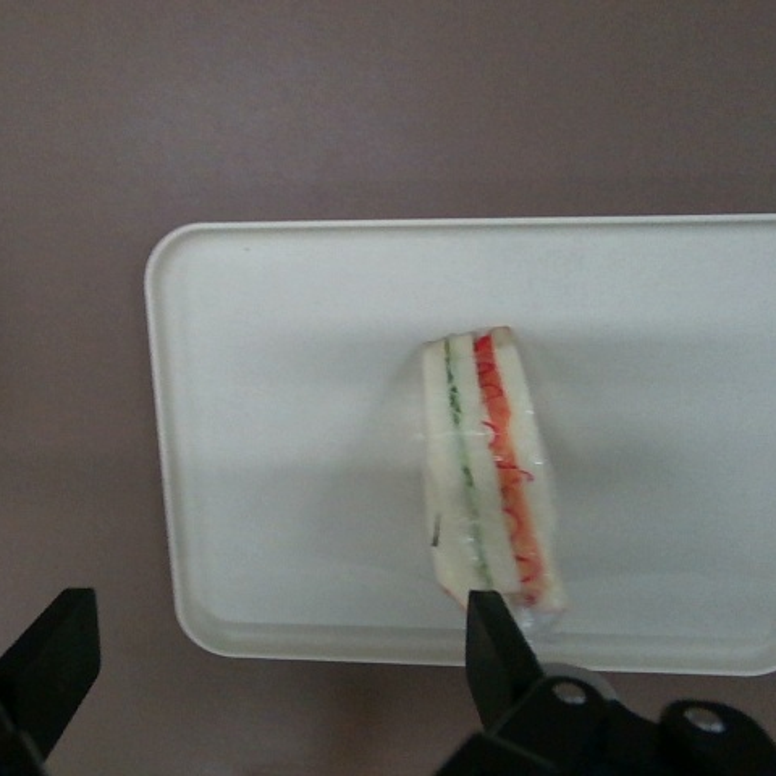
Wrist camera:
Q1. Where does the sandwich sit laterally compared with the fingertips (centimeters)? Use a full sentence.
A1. The lateral shift required before the jaws line up with the sandwich is 8.8 cm to the right.

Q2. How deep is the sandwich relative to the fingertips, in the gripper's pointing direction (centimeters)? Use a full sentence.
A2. Looking down the gripper's axis, the fingertips are behind the sandwich by 13.4 cm.

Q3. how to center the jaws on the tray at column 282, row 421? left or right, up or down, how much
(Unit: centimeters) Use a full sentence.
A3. Lining the jaws up with the tray requires a translation of 1.7 cm to the left and 0.5 cm up.

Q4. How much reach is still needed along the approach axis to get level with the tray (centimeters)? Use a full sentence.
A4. In the gripper's forward direction, the gap from the tips to the tray measures 20.2 cm.

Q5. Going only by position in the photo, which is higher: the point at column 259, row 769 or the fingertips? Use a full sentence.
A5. The fingertips are higher in the photo.

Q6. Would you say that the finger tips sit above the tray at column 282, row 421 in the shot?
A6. No.

